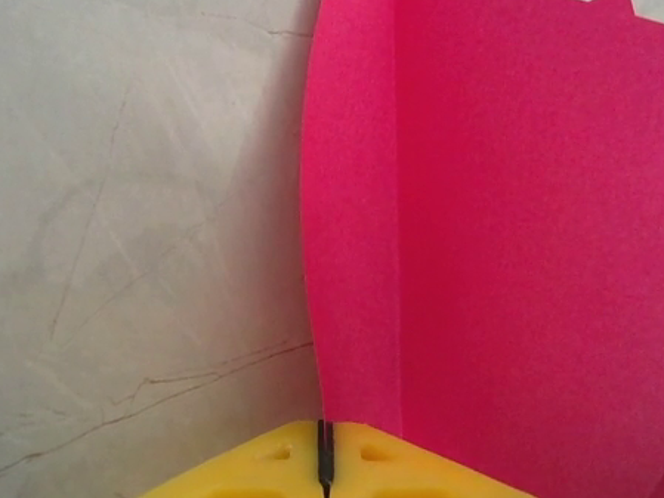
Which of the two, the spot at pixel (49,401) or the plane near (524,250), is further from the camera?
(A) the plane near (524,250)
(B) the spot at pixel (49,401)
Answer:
A
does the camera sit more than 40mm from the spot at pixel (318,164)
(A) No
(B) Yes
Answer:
B
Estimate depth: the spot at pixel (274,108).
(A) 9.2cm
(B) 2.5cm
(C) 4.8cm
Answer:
A
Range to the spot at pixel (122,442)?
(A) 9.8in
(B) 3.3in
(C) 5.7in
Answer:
B
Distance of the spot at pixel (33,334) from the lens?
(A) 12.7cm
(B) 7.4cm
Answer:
B
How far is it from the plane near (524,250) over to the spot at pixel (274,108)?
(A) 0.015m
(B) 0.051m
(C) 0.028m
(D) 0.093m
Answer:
B
